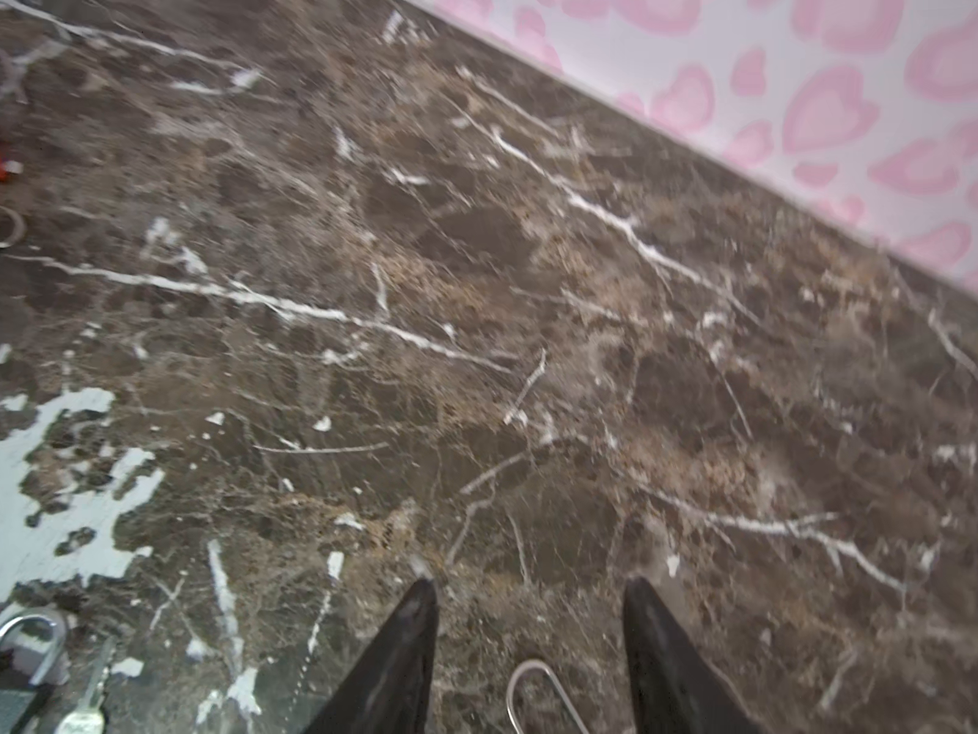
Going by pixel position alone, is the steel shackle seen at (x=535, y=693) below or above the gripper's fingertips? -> Below.
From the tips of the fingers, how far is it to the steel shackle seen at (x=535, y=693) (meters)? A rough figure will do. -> 0.15 m.
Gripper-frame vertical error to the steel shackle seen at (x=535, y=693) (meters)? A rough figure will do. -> Down 0.14 m.
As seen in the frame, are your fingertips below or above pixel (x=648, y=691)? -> Above.
